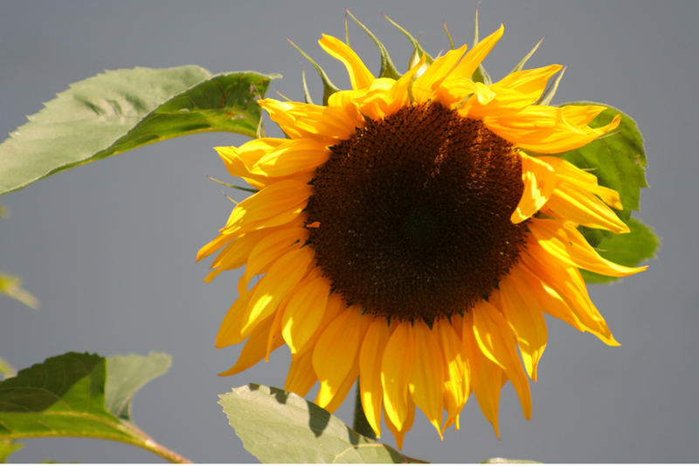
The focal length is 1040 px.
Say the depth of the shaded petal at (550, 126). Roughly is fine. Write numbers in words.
fifty-five centimetres
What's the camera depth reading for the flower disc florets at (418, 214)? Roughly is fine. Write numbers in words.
fifty-nine centimetres
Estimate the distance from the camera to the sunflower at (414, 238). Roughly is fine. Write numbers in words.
sixty centimetres
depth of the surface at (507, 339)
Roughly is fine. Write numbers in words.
sixty centimetres
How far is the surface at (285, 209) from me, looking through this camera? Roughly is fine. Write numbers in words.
fifty-nine centimetres
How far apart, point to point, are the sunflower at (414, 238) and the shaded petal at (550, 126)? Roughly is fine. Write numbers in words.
eleven centimetres
